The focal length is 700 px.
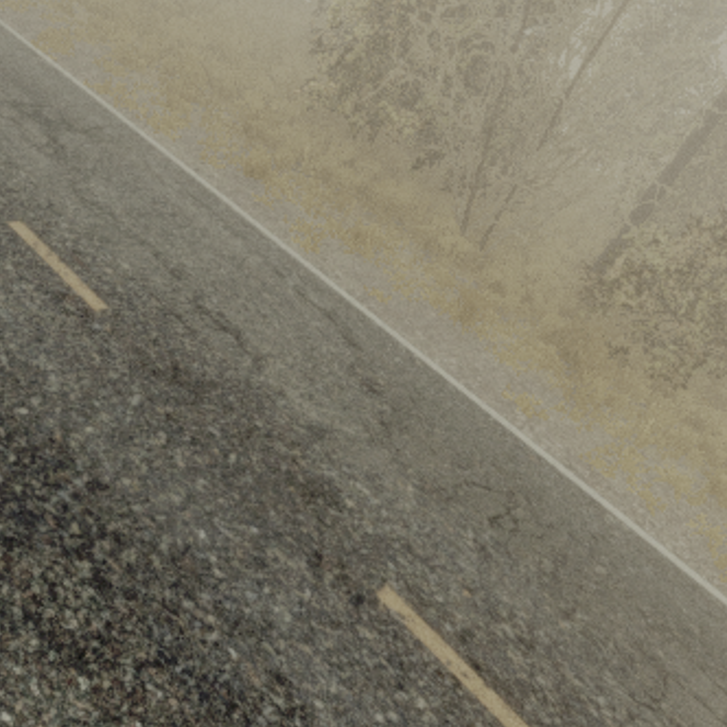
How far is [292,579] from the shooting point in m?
5.48

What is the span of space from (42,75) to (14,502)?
9.35 metres

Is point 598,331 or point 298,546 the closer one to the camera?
point 298,546

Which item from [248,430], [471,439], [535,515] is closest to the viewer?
[248,430]

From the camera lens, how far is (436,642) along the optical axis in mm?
5584

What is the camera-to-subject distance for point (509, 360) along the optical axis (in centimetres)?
1059

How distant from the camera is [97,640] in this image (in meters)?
4.41

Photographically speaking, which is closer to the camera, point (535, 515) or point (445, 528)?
point (445, 528)

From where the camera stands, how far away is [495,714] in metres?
5.28

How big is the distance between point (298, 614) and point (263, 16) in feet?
62.9

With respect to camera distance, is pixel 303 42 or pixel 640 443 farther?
pixel 303 42

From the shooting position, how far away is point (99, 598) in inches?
183

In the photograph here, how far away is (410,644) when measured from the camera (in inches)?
215

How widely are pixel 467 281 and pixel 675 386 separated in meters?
3.59

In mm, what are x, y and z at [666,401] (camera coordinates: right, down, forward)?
(4410, 646, 11156)

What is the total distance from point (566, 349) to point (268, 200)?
17.4 feet

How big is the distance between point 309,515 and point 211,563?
3.67 ft

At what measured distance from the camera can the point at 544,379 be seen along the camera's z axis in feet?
34.8

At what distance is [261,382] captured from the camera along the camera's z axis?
736cm

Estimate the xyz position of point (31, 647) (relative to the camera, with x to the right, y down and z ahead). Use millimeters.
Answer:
(-2180, 1867, 4194)

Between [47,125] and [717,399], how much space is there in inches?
458

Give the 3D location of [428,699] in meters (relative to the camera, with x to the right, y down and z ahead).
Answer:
(0.46, 2.53, 5.13)

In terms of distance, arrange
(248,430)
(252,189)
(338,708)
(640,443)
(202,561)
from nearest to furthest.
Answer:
(338,708) < (202,561) < (248,430) < (640,443) < (252,189)
